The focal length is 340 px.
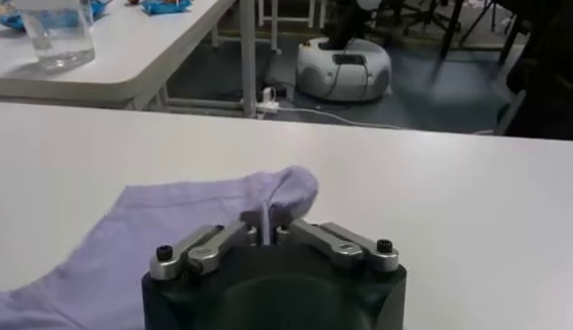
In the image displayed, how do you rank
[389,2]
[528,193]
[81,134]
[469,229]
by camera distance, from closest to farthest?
1. [469,229]
2. [528,193]
3. [81,134]
4. [389,2]

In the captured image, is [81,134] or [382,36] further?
[382,36]

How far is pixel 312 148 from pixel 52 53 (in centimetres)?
35.5

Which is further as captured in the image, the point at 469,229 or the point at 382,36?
the point at 382,36

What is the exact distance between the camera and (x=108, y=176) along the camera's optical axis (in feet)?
0.836

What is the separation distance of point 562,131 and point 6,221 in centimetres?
103.0

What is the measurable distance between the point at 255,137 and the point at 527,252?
215 millimetres

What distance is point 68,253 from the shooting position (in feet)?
0.650

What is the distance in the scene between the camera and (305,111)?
1.954 m

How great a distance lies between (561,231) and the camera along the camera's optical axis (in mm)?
225

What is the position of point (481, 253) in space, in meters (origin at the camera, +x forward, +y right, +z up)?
(0.209, 0.120, -0.054)

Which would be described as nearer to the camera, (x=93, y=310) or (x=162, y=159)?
(x=93, y=310)

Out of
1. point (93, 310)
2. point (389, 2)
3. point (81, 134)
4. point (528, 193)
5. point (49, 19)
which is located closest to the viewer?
point (93, 310)

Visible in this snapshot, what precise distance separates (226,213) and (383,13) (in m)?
3.637

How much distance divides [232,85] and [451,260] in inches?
85.69

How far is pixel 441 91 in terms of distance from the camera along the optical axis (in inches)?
89.10

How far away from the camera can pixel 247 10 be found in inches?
53.53

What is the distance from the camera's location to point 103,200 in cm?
23.5

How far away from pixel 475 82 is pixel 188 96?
1981 millimetres

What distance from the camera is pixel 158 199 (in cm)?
23.6

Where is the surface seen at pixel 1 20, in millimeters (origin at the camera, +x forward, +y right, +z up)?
(524, -463, 234)

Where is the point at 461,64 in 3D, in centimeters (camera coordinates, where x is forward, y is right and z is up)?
(264.0, 135.9, 78.2)

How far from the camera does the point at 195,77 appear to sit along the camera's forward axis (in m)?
2.346
